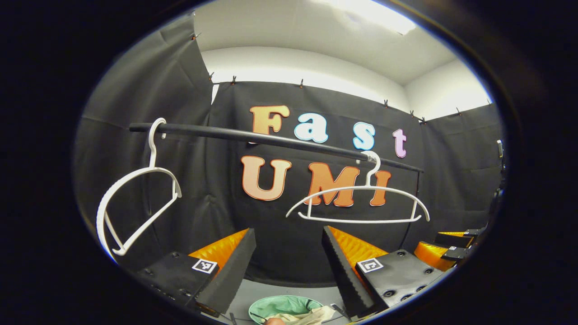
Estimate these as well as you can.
Pick the farther one: the black horizontal rail located at column 271, row 139 or the point at column 305, row 223.
The point at column 305, row 223
More than 410 millimeters between the camera and the point at column 310, row 248? Return a boolean.
True
How long would a straight line from the black horizontal rail located at column 271, row 139 to the point at column 344, row 127 be?
About 900 millimeters
Please estimate how far the point at column 310, row 248 lies from the point at column 305, row 223.
About 254 millimeters
Any idea how far the point at column 251, row 127 is from the point at column 250, row 159?
About 263 millimeters
Please report the distance between the lens and the point at column 225, row 160.
About 967 millimeters
I want to know how far the point at column 251, row 127 is from the camera.
About 959 millimeters
Depth of the point at column 288, row 232 from the viewer?
About 900 millimeters
